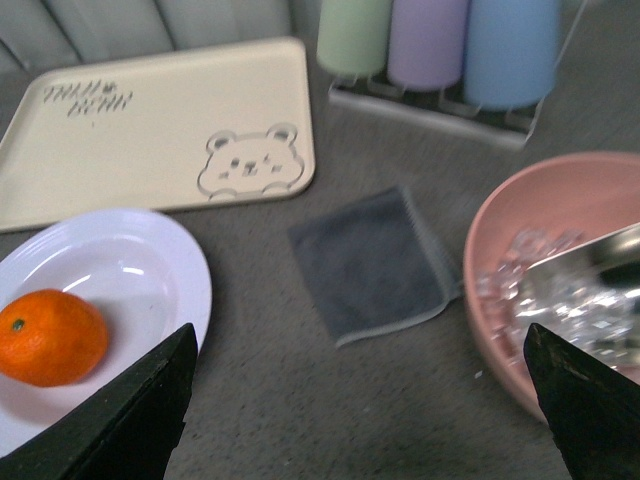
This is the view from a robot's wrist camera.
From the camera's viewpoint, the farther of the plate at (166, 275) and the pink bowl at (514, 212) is the plate.
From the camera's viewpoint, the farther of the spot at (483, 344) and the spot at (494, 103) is the spot at (494, 103).
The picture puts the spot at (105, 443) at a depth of 65 millimeters.
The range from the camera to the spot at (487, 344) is 225 millimeters.
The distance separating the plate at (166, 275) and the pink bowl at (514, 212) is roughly 291 millimeters.
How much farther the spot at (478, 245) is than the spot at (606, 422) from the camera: 200 millimeters.
